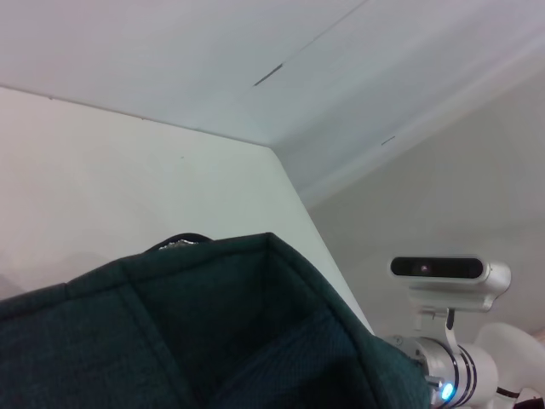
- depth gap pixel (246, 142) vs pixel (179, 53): 0.323 meters
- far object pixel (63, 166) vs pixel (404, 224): pixel (404, 224)
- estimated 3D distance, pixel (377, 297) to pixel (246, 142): 0.872 meters
